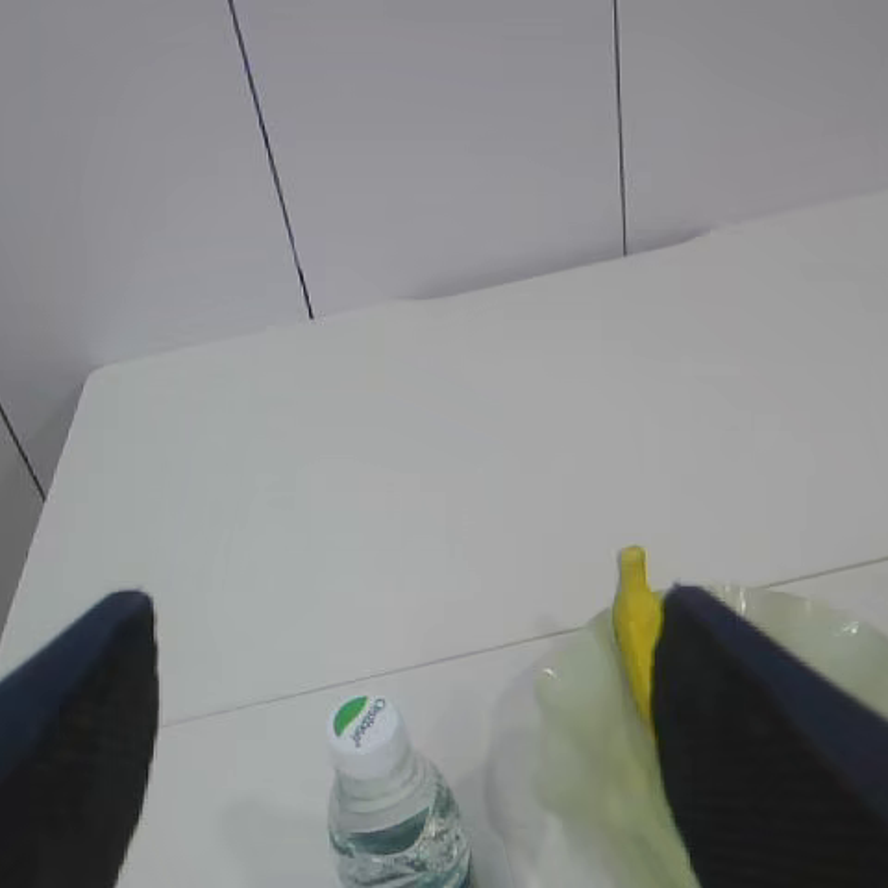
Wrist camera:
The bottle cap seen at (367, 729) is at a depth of 37 cm.
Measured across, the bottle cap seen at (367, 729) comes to 3 cm.
